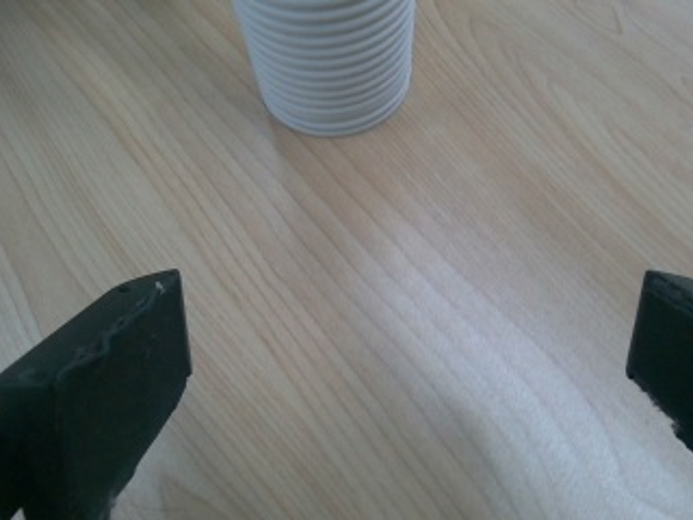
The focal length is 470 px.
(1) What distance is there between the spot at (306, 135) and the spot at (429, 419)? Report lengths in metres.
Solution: 0.134 m
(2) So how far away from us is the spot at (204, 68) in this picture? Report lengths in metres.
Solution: 0.239 m
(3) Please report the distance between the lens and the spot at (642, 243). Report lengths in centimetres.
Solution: 18.5 cm
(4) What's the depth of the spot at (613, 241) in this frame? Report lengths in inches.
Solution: 7.3 in
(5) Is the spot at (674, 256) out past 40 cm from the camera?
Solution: No
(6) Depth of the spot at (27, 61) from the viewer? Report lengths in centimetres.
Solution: 25.1 cm
